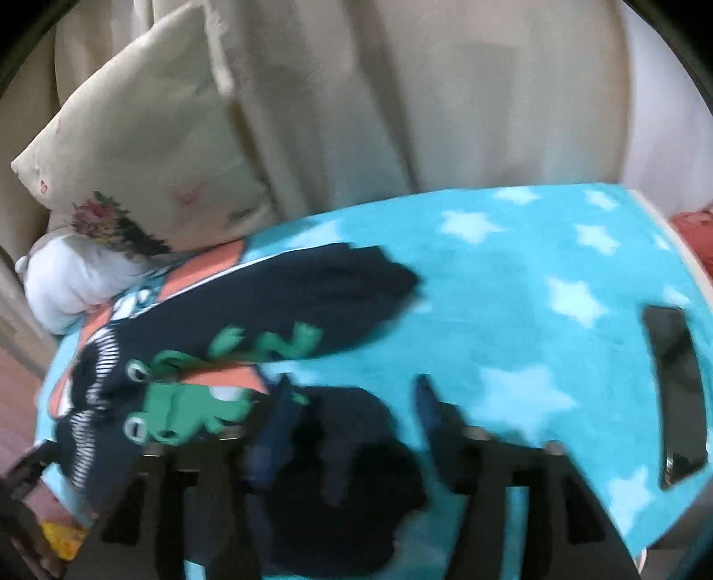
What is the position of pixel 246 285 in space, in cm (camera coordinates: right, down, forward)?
(-8.8, -1.7, 21.3)

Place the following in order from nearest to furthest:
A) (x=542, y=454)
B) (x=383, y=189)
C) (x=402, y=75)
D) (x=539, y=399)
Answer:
1. (x=542, y=454)
2. (x=539, y=399)
3. (x=402, y=75)
4. (x=383, y=189)

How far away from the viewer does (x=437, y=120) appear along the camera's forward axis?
235mm

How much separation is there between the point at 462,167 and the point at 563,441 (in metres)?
0.302

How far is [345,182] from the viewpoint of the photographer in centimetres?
29.7

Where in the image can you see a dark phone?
[678,393]

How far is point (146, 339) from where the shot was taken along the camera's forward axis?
7.51 inches

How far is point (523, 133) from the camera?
23.7cm

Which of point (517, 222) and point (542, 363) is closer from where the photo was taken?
point (542, 363)

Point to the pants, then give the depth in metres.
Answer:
(276, 312), 0.200 metres

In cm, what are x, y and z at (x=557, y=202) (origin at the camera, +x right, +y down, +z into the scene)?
(24.7, -12.6, 24.7)

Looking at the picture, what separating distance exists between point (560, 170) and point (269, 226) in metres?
0.410

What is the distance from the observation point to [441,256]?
0.759ft

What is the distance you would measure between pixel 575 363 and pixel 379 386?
0.147 meters

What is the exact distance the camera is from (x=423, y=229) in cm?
25.7

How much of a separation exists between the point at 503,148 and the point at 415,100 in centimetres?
13.0

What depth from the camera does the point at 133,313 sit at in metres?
0.299

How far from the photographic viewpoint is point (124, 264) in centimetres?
30.2

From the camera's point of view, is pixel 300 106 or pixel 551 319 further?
pixel 300 106
